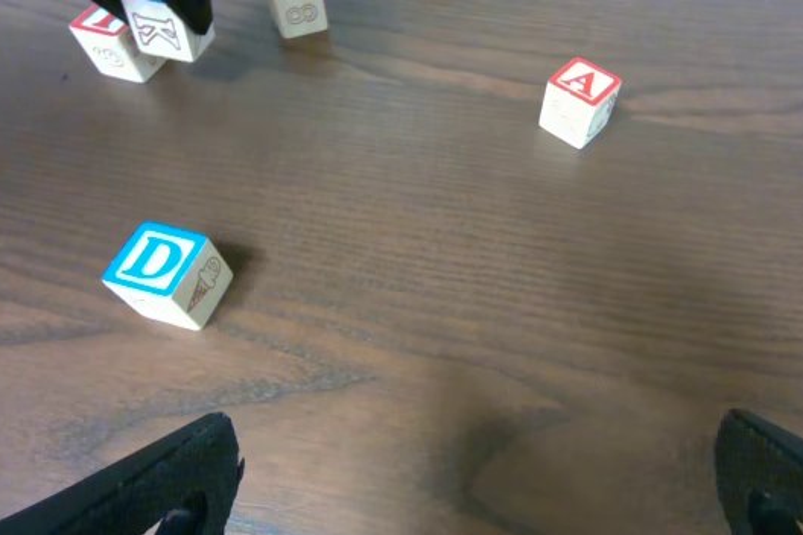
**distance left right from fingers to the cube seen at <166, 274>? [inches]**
4.6 to the left

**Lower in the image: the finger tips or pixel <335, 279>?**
the finger tips

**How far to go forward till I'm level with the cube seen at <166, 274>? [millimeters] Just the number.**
99

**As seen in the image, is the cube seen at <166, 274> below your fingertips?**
no

